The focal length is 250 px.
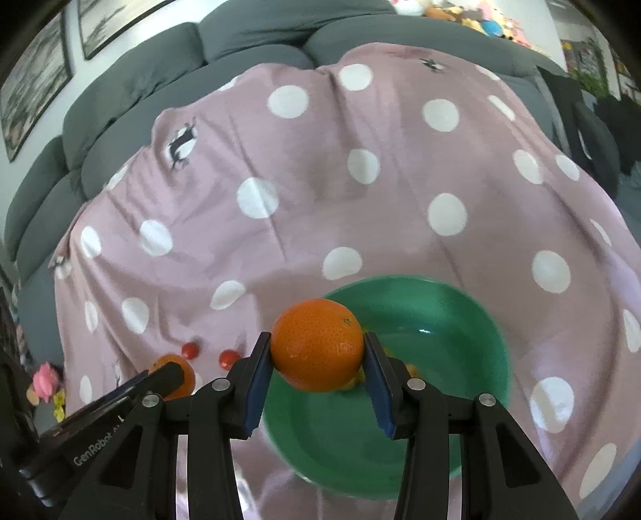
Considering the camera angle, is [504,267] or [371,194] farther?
[371,194]

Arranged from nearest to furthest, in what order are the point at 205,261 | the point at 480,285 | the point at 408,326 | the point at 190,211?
the point at 408,326 → the point at 480,285 → the point at 190,211 → the point at 205,261

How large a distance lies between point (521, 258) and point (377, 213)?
0.253 meters

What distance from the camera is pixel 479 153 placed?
12.18 inches

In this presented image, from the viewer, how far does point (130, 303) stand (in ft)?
1.185

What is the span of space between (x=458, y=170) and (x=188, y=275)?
0.498 metres

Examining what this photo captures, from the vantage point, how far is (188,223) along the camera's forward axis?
366 millimetres

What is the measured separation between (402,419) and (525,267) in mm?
334

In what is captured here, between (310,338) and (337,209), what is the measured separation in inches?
13.91

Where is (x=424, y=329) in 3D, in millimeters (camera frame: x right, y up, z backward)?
(115, -61, -251)

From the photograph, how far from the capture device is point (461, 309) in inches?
7.92

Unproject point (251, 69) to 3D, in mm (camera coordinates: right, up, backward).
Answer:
(-128, 388, -335)

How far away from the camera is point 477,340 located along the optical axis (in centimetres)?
18.4

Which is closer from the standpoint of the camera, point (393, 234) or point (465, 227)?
point (465, 227)

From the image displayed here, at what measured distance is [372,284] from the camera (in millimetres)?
250

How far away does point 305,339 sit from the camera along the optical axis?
3.83 inches

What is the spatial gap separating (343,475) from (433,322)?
0.573ft

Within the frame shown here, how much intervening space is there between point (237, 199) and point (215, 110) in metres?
0.175

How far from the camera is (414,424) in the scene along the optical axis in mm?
62

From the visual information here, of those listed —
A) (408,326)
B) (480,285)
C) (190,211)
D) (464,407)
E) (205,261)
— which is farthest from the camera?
(205,261)

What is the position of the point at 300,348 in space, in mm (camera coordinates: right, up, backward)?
(-8, -30, -97)

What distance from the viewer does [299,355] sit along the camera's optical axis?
96 millimetres

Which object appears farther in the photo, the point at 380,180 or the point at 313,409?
the point at 380,180
